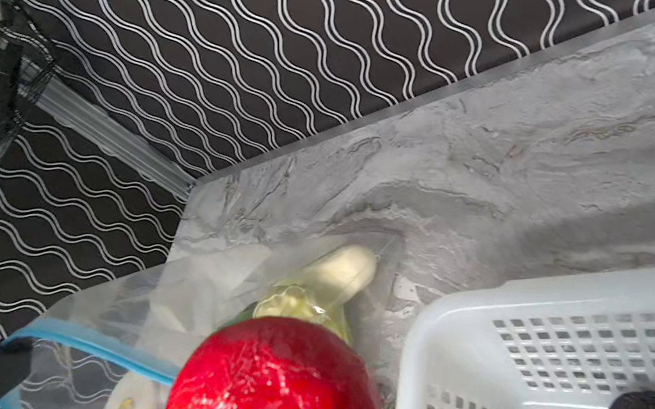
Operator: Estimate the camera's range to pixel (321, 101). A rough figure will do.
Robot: 62 centimeters
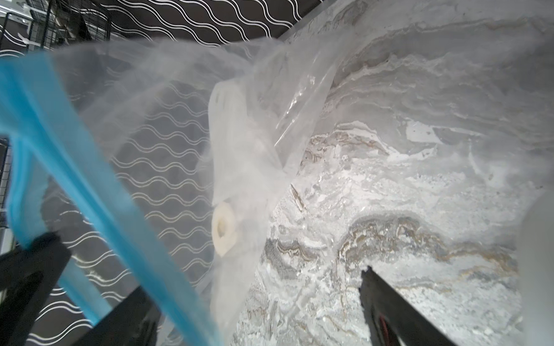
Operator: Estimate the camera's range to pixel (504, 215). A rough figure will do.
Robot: 19 centimeters
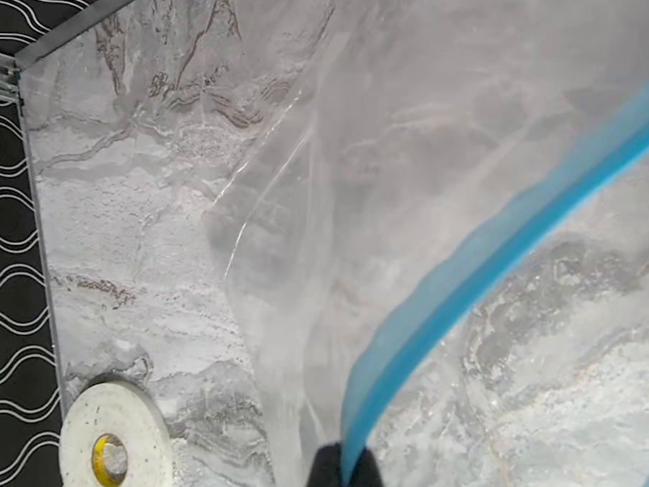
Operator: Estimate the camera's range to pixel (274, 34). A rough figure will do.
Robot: 38 centimeters
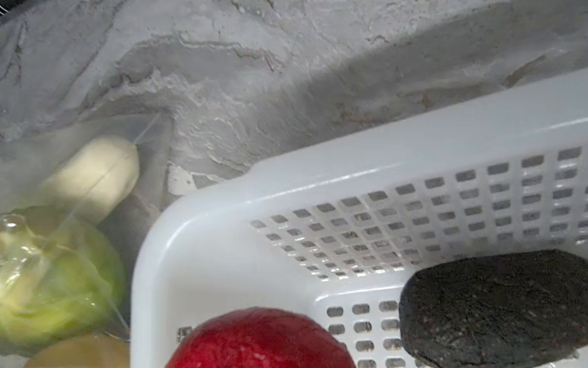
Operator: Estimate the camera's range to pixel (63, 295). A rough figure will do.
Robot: 25 centimeters
